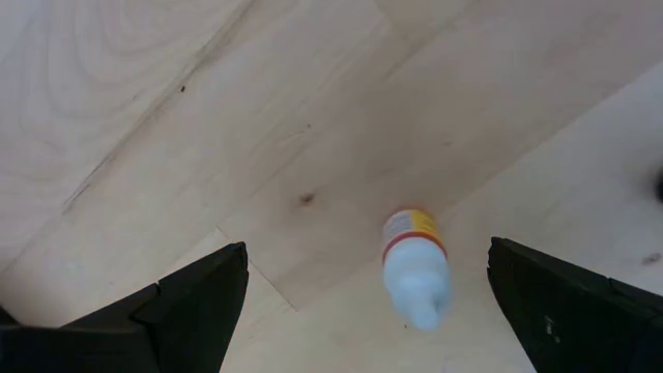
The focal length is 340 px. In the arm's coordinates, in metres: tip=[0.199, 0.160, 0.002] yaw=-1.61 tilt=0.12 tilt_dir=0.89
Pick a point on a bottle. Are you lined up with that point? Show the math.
Bottle: pixel (415, 275)
Spot straight below the gripper: (365, 225)
Error right in the image ≈ 0.014 m
Error up in the image ≈ -0.001 m
Image right, in the arm's axes = (cos(yaw), sin(yaw)) = (cos(-1.61), sin(-1.61)) = (-0.039, -0.999)
Image up, in the arm's axes = (-sin(yaw), cos(yaw)) = (0.999, -0.039)
Move = error right · image right + error up · image up = 0.014 · (-0.039, -0.999) + (-0.001) · (0.999, -0.039) = (-0.002, -0.014) m
New position = tip + move = (0.199, 0.160) + (-0.002, -0.014) = (0.197, 0.146) m
Distance to move = √((-0.002)² + (-0.014)²) = 0.014 m
Lined up (within 0.02 m)? 0.014 < 0.02, so yes
